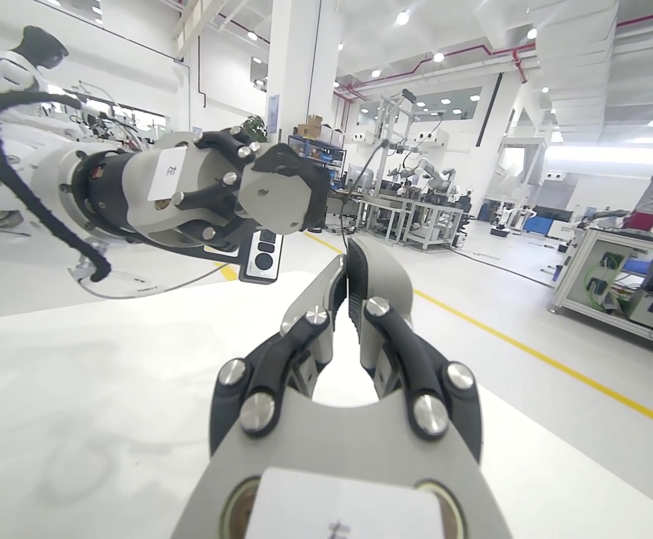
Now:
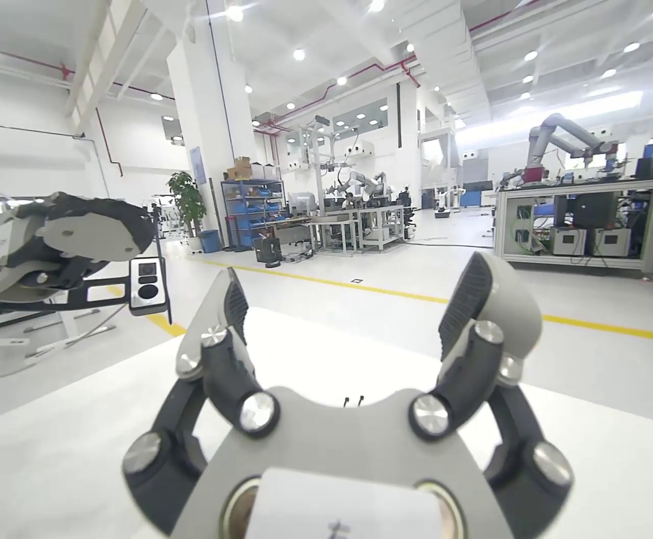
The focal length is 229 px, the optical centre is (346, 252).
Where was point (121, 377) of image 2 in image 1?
[193, 305]
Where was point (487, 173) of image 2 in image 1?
[567, 202]
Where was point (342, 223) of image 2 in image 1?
[393, 210]
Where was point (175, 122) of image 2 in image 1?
[262, 66]
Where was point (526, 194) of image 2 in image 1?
[624, 241]
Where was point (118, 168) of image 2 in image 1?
[203, 98]
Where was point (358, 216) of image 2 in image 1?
[412, 207]
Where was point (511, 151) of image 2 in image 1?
[608, 185]
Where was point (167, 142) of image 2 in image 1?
[250, 83]
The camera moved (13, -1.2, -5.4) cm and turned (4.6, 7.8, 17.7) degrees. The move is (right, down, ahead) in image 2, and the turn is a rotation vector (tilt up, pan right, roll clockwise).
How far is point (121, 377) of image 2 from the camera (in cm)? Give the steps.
Match in image 1: (193, 305)
Lens distortion: small
With the camera's turn undone = (193, 305) rotated by (-4.6, -7.8, -17.7) degrees = (168, 387)
Disparity in x = 168 - 121 = 47 px
Pixels from centre = 168 - 346 = -178 px
Depth = (focal length · move right - pixels from centre · move ahead) / disparity = (229 · 13 - (-178) · (-5.4)) / 47 = (2977 - 961.2) / 47 = 2015.8 / 47 = 42.9 cm
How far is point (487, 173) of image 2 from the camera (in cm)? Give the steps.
Match in image 1: (567, 202)
Lens distortion: small
With the camera's turn undone = (567, 202) rotated by (-4.6, -7.8, -17.7) degrees = (491, 173)
Disparity in x = 491 - 487 = 4 px, too small to triangulate
Estimated depth ≈ 604.6 cm
